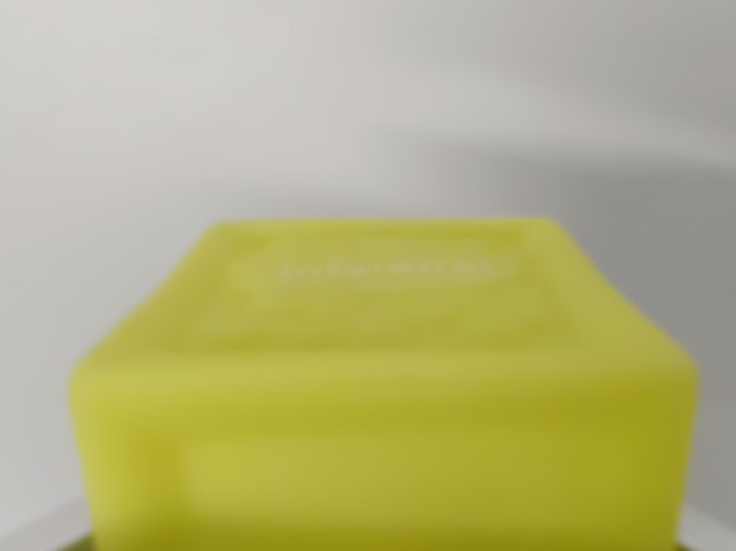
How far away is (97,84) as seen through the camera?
0.21 m

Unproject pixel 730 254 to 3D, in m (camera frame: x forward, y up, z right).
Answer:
(0.218, 0.006, 0.110)

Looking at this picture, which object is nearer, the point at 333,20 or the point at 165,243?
the point at 333,20

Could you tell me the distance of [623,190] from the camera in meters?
0.21

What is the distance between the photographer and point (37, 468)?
251 mm

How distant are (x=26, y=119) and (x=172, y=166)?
0.04 metres

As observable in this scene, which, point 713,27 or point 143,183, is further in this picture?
point 143,183

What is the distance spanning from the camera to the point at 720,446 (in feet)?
0.78

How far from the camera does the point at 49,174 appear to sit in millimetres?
221

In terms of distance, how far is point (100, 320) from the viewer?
234 mm

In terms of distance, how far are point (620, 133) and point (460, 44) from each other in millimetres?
53

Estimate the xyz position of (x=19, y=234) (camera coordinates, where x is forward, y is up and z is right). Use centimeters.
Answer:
(22.7, 1.3, -10.7)

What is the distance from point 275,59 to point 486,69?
0.199 feet

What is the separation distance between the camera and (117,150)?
218 millimetres

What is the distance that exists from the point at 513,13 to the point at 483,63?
0.051 feet

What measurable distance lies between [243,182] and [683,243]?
0.13m

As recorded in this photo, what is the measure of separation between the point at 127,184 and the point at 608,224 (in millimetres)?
145

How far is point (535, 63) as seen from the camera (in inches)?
8.04

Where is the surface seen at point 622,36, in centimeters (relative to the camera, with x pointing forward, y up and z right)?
(20.1, 6.7, 7.1)

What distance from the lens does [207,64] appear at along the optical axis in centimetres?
20.9
